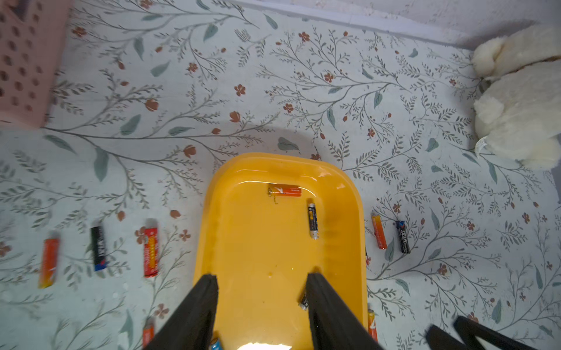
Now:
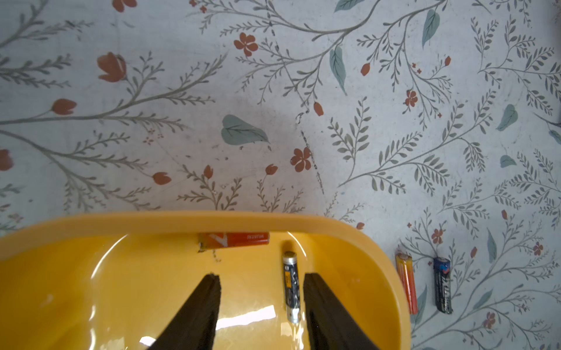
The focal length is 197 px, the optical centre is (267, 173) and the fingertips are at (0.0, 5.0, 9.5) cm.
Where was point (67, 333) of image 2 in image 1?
[215, 222]
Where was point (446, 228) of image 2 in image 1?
[401, 204]
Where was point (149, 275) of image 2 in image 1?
[248, 202]
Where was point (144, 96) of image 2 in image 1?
[246, 128]
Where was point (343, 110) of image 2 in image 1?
[335, 137]
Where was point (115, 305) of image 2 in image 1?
[234, 213]
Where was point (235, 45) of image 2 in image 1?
[283, 108]
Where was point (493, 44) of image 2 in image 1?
[415, 107]
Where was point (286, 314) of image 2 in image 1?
[310, 234]
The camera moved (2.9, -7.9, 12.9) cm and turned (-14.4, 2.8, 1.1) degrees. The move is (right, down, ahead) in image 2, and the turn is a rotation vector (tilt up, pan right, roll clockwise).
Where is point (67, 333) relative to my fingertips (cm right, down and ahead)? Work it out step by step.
Same point in image 1: (215, 222)
Lens distortion: small
Without the rotation = (215, 222) rotated by (14.4, -2.8, -1.1) degrees = (207, 173)
Shift in y = 173 - 333 = -160 px
Pixels from centre = 173 - 173 = 0 px
Depth = (focal length · move down - pixels from centre · move ahead) / shift = (197 · (-7.9) - 0 · 12.9) / (-160) = (-1556.3 - 0) / (-160) = -1556.3 / (-160) = 9.7 cm
Right of the camera ≈ -9.8 cm
Down from the camera ≈ 7.5 cm
From the fingertips = (right, down, depth) - fingertips = (-9.8, 7.5, 9.7) - (0.0, 5.0, 9.5) = (-9.8, 2.5, 0.2) cm
Would closing now pinch that exact spot? no
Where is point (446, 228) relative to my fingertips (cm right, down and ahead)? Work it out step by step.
Same point in image 1: (401, 204)
Lens distortion: small
Without the rotation = (401, 204) rotated by (14.4, -2.8, -1.1) degrees = (387, 152)
Shift in y = 152 - 228 = -76 px
Pixels from centre = 152 - 173 = -21 px
Depth = (focal length · move down - pixels from centre · move ahead) / shift = (197 · (-7.9) - (-21) · 12.9) / (-76) = (-1556.3 - (-270.9)) / (-76) = -1285.4 / (-76) = 16.9 cm
Right of the camera ≈ 15.4 cm
Down from the camera ≈ 4.5 cm
From the fingertips = (right, down, depth) - fingertips = (15.4, 4.5, 16.9) - (0.0, 5.0, 9.5) = (15.4, -0.5, 7.4) cm
Would closing now pinch that exact spot? no
